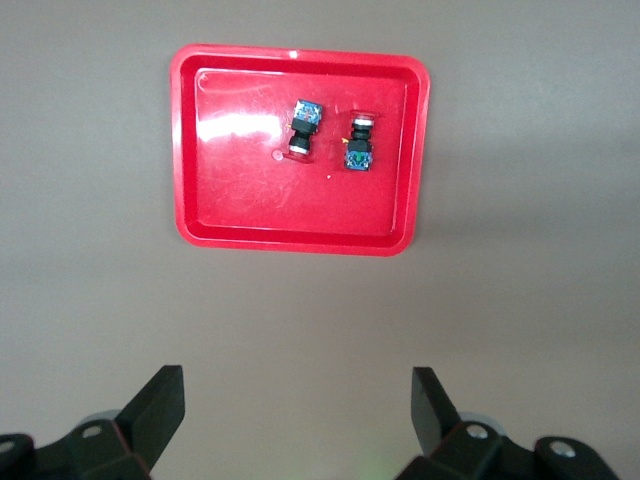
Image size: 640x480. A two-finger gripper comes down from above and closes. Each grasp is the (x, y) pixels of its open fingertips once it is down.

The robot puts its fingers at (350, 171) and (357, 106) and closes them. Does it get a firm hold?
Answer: Yes

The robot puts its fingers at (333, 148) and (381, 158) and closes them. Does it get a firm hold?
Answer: Yes

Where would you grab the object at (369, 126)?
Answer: [[333, 139], [377, 141]]

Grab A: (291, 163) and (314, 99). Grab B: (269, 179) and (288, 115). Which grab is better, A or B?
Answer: A

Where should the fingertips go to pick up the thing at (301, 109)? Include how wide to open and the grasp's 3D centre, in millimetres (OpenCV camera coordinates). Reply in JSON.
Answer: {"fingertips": [[284, 127], [322, 139]], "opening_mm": 54, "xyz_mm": [-27, -151, 528]}

